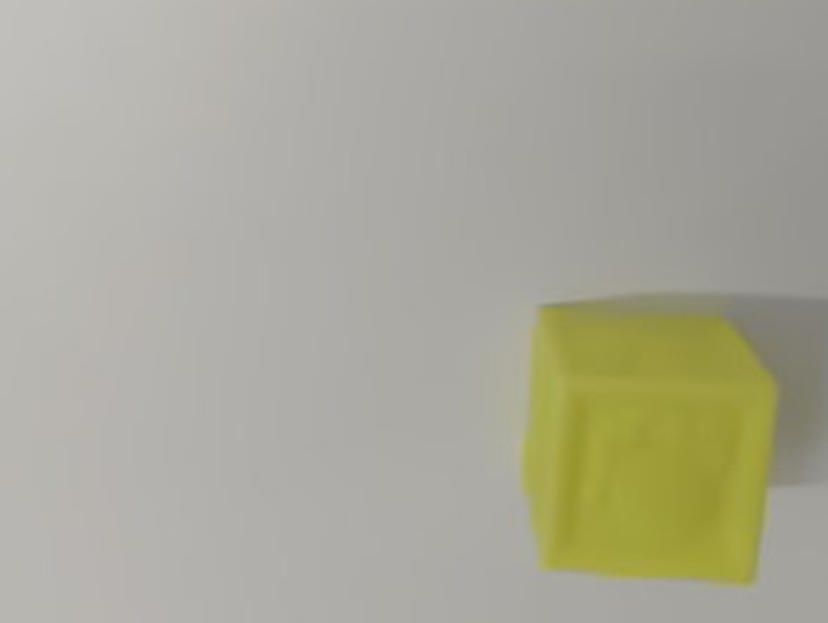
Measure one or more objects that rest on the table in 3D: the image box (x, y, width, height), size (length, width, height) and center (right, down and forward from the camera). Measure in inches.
1. yellow cube: [524, 307, 253, 277], [2.3, 2.3, 2.0], [2.3, 1.2, 15.3] in

